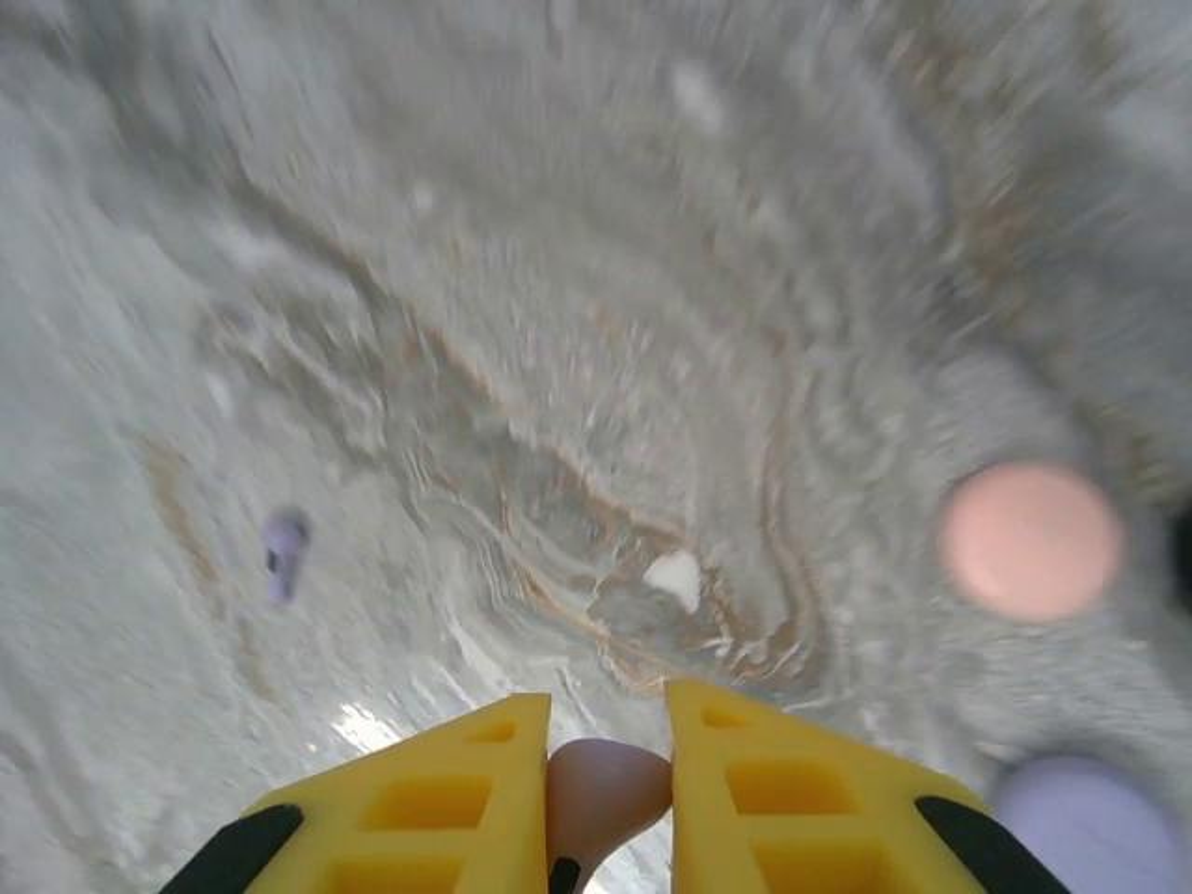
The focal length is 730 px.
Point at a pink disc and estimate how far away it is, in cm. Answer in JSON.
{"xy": [1027, 541], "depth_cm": 21.9}
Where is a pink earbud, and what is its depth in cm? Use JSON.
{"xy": [600, 792], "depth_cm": 8.7}
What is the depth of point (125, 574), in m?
0.298
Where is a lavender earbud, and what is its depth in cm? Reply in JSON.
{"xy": [284, 555], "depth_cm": 27.6}
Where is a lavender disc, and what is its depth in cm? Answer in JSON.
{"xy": [1090, 820], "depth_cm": 20.7}
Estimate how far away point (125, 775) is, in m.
0.287
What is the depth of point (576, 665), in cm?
25.9
